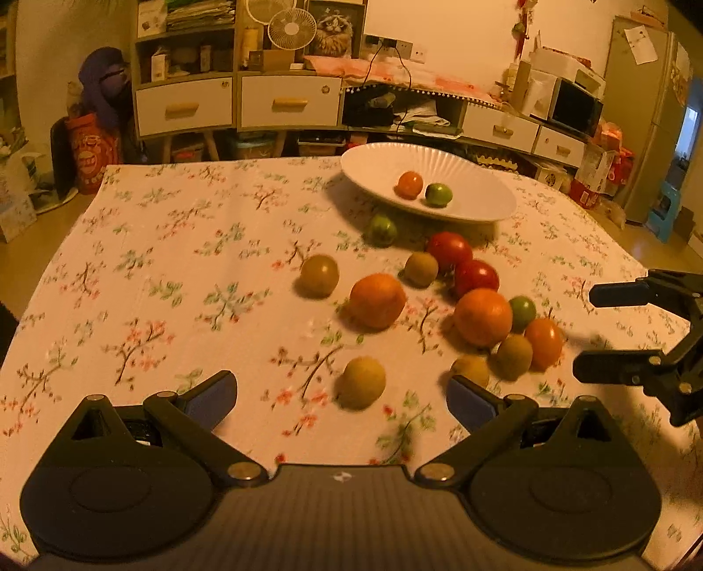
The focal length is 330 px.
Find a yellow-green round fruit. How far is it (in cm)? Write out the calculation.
Position in the image: (363, 381)
Endpoints: (343, 372), (379, 397)
Size in the image = sqrt((379 - 343)^2 + (397 - 372)^2) = 44 px
Physical size ≈ 2.4 cm
Distance from the camera = focal length * physical size / size in the image = 330 * 2.4 / 44 = 18.0 cm
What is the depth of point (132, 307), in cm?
20.7
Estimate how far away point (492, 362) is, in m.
0.21
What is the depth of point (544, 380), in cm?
19.9
